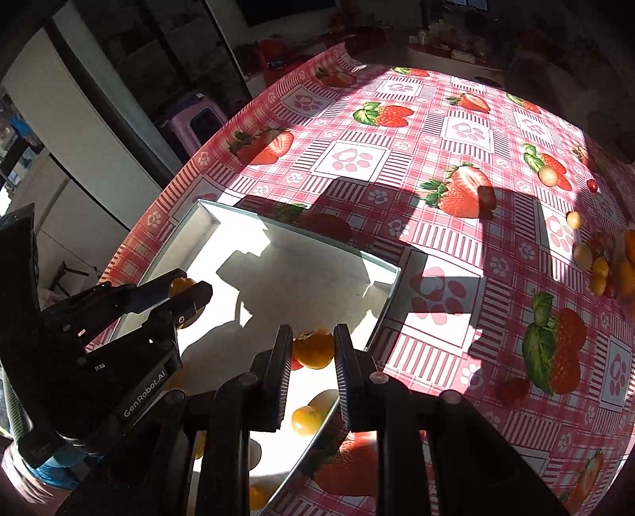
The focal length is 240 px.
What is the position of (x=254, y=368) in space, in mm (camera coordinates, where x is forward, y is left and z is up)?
(92, 23, -40)

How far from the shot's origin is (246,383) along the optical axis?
78mm

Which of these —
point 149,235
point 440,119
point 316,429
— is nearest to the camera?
point 316,429

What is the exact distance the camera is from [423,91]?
302mm

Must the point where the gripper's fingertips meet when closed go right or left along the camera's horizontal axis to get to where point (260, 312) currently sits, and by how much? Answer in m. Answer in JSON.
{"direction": "left", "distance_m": 0.041}

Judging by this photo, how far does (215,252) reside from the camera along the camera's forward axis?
0.751 ft

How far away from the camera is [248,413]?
70 millimetres

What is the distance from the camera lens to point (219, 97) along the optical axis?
4.415 feet

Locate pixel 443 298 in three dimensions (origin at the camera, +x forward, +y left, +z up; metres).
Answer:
(0.160, -0.097, -0.020)

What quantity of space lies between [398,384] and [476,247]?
6.07 inches

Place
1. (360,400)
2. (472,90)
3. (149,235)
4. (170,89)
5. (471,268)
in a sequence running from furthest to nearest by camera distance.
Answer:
(170,89) > (472,90) > (149,235) > (471,268) > (360,400)

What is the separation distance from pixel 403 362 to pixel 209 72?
191.9 cm

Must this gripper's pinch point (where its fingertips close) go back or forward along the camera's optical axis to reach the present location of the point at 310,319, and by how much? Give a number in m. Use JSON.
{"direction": "forward", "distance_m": 0.047}

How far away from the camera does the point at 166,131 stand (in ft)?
3.05

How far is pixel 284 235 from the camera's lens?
0.19 metres

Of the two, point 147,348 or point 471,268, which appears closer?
point 147,348

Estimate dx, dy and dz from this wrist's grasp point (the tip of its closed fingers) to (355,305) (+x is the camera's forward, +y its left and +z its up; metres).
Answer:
(0.043, -0.031, 0.011)

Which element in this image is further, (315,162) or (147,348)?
(315,162)

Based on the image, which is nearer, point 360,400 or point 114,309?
point 360,400

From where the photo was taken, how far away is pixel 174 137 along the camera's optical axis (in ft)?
3.22

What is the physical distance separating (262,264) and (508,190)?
0.26 metres

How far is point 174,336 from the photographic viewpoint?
116 millimetres

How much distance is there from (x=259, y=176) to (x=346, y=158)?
10.4 centimetres

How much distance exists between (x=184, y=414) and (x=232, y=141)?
306mm

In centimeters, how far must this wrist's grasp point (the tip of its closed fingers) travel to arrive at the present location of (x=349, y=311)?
5.1

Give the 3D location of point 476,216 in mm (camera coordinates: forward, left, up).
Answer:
(181, -150, 50)

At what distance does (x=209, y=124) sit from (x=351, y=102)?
3.688ft
